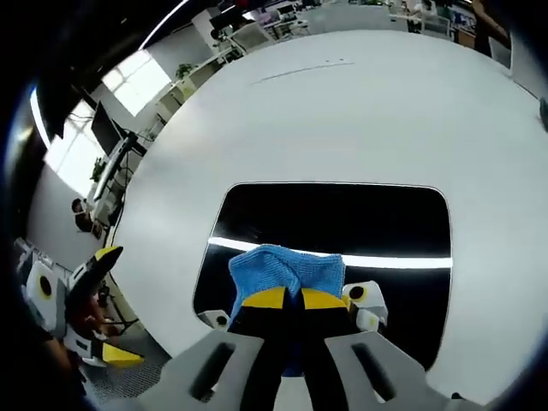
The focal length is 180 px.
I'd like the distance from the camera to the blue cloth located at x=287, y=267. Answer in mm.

109 mm

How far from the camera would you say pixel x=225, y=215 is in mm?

194 mm

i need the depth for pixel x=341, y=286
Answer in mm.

107 mm

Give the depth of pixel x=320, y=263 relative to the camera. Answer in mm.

105 mm

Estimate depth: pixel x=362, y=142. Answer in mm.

175 mm

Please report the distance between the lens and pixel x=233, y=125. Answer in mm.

300 mm

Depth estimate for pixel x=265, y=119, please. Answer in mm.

266 mm

